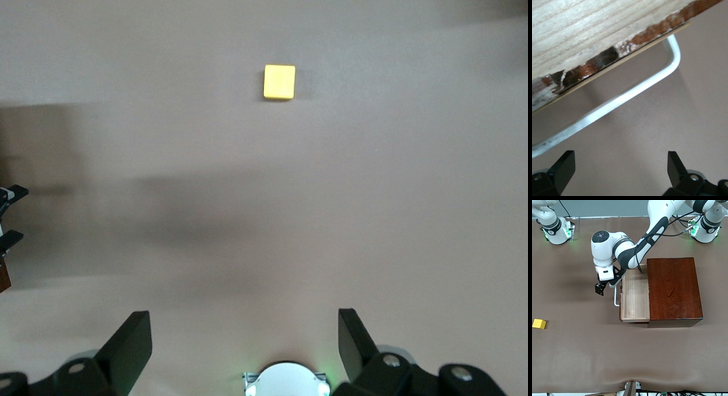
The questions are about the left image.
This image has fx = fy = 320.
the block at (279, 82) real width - 53 mm.
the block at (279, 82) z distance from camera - 535 mm.
